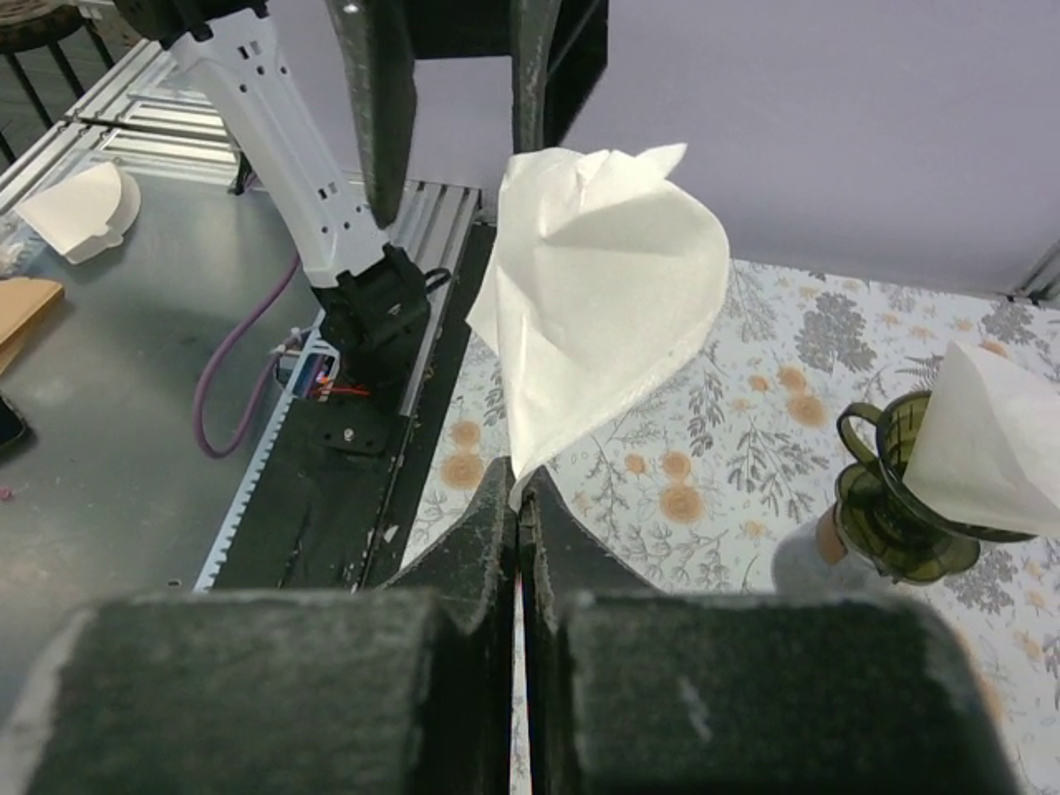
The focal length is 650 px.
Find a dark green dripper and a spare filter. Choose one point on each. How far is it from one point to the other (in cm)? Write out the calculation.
Dark green dripper: at (895, 489), depth ≈ 38.8 cm
Spare filter: at (80, 202), depth ≈ 74.4 cm
Gap across the image ≈ 79.1 cm
Depth gap = 74.4 - 38.8 = 35.6 cm
Straight-line distance = √(gap across the image² + depth gap²) = √(79.1² + 35.6²) = 86.7 cm
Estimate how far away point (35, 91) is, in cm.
176.9
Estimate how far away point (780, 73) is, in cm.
67.0
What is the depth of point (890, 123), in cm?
69.4
